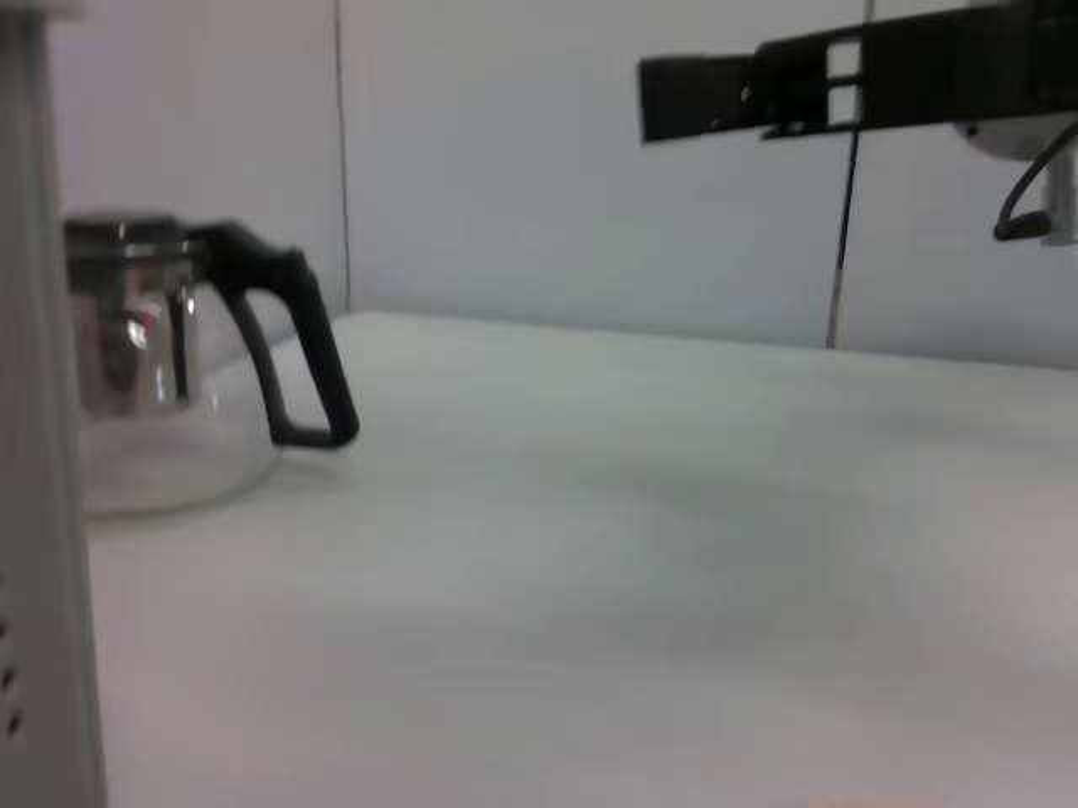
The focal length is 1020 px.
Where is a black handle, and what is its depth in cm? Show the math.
Location: (245, 265)
Edge pixels: (242, 226), (329, 449)
Apparent size = √((329 - 242)² + (449 - 226)²) = 239 px
Real size ≈ 10.7 cm
Distance from the camera = focal length · real size / apparent size = 1020 · 10.7 / 239 = 45.7 cm
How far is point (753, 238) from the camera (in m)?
0.752
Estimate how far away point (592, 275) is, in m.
0.797
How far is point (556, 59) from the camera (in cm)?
75.4
